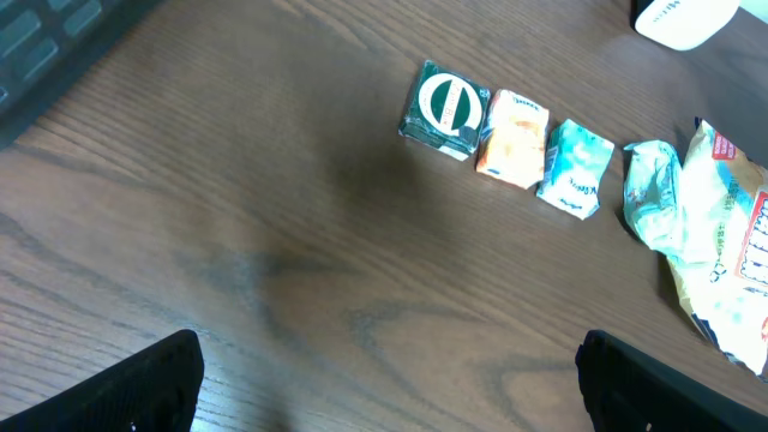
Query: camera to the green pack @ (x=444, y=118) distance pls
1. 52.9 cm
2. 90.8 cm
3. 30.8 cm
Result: 3. 30.8 cm
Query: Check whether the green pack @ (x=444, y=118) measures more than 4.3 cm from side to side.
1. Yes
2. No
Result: 1. Yes
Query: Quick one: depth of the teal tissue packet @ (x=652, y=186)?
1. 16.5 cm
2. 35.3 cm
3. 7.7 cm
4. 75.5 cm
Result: 2. 35.3 cm
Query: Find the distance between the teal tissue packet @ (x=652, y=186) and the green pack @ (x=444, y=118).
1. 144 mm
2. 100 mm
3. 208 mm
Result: 3. 208 mm
